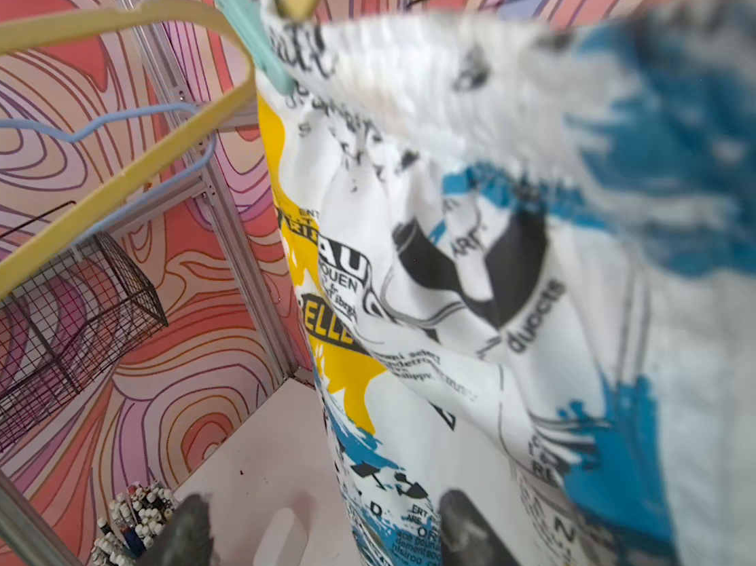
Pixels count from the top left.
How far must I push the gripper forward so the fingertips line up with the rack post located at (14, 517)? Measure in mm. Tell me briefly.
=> 128 mm ahead.
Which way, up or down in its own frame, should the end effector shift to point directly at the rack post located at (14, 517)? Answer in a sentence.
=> Shift down.
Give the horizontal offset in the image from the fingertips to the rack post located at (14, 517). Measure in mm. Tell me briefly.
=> Maybe 197 mm to the left.
